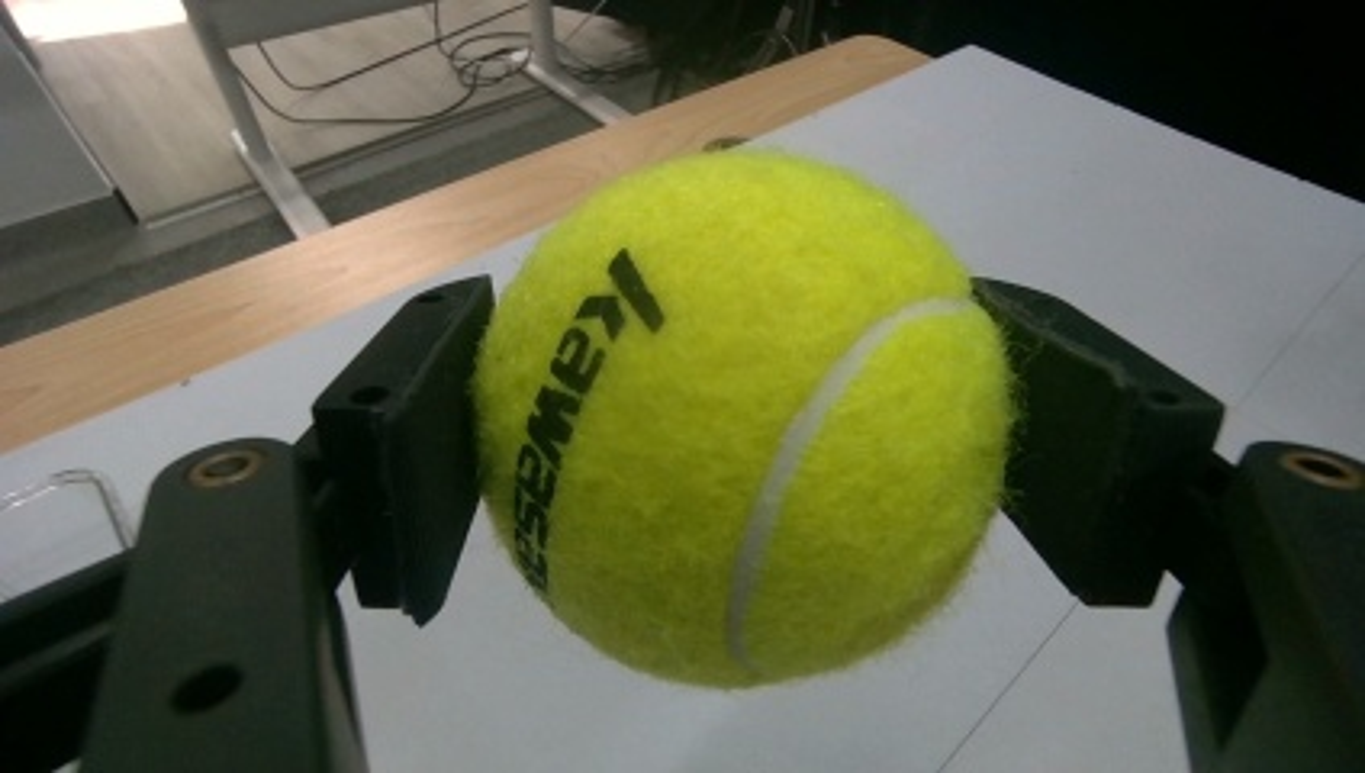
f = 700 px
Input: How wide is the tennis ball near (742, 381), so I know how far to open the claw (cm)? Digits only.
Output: 6.5
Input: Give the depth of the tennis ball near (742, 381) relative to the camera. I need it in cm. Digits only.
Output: 7.1
